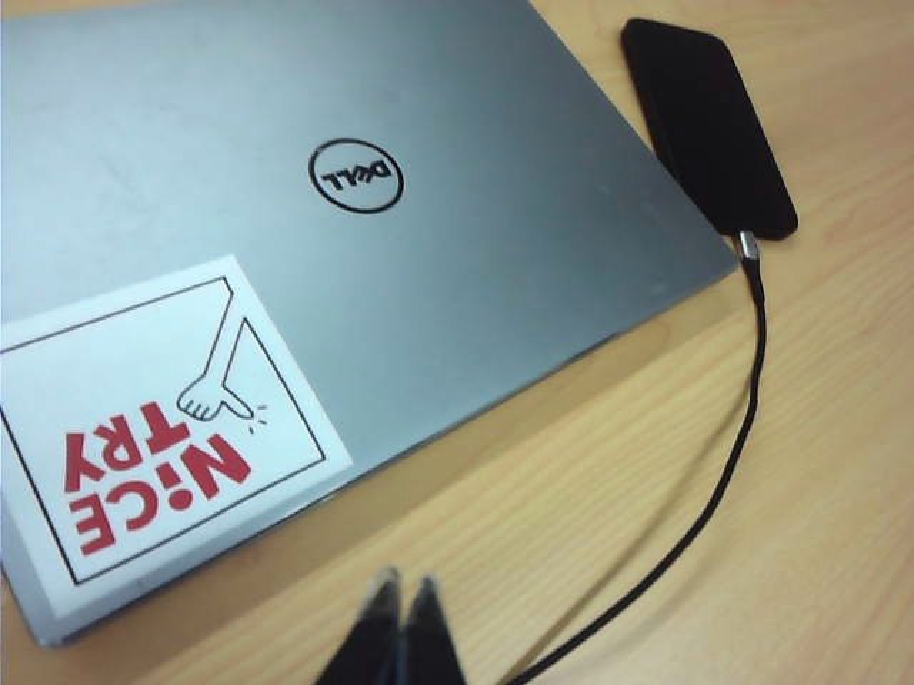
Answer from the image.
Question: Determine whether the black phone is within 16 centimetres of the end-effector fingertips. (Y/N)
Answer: N

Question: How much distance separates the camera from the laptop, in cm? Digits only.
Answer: 25.6

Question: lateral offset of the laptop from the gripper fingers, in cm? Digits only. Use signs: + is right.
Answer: -5.6

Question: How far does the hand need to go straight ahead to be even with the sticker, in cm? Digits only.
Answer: 10.5

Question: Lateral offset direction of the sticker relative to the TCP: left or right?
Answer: left

